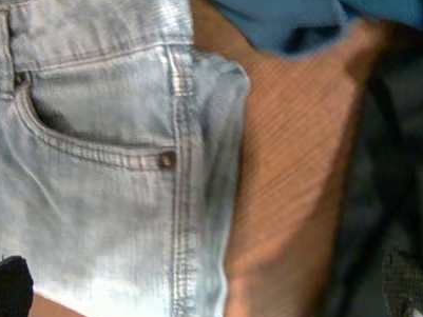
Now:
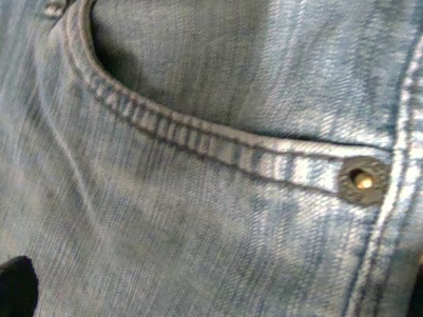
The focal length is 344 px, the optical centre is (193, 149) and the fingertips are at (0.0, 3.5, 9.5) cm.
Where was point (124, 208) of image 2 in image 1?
[74, 200]
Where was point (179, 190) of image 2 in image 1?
[101, 183]
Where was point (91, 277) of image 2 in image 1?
[63, 243]
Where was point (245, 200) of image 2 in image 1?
[130, 181]
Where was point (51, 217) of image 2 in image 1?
[32, 217]
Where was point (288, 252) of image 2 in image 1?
[150, 199]
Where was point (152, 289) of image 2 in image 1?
[97, 238]
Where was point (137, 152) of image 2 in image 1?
[75, 168]
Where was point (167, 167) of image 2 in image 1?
[93, 174]
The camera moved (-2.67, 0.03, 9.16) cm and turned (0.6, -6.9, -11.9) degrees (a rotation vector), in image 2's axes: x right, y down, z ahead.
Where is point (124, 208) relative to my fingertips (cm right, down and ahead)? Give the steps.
Same point in image 1: (74, 200)
Lens distortion: small
Corrected for the turn = (74, 200) rotated by (-0.6, 6.9, 11.9) degrees = (110, 181)
Shift in y = 181 - 208 = -27 px
Pixels from centre = 181 - 149 = 32 px
Depth = (focal length * move down - pixels from centre * move ahead) / shift = (344 * 0.03 - 32 * 9.16) / (-27) = (10.32 - 293.12) / (-27) = -282.8 / (-27) = 10.5 cm
Right of the camera = (x - centre x) * depth / focal length = (124 - 193) * 10.5 / 344 = -2.1 cm
Down from the camera = (y - centre y) * depth / focal length = (208 - 149) * 10.5 / 344 = 1.8 cm
Offset = (right, down, depth) - fingertips = (-2.1, 1.8, 10.5) - (0.0, 3.5, 9.5) = (-2.1, -1.7, 1.0) cm
Would closing now pinch that exact spot? no
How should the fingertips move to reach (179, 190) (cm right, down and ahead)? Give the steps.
Same point in image 1: (101, 183)
Lens distortion: small
Corrected for the turn = (101, 183) rotated by (-0.6, 6.9, 11.9) degrees = (139, 171)
Shift in x = 139 - 179 = -40 px
Pixels from centre = 139 - 193 = -54 px
Depth = (focal length * move right - pixels from centre * move ahead) / shift = (344 * (-2.67) - (-54) * 9.16) / (-40) = (-918.48 - (-494.64)) / (-40) = -423.84 / (-40) = 10.6 cm
Right of the camera = (x - centre x) * depth / focal length = (179 - 193) * 10.6 / 344 = -0.4 cm
Down from the camera = (y - centre y) * depth / focal length = (190 - 149) * 10.6 / 344 = 1.3 cm
Offset = (right, down, depth) - fingertips = (-0.4, 1.3, 10.6) - (0.0, 3.5, 9.5) = (-0.4, -2.2, 1.1) cm
Would closing now pinch that exact spot? no
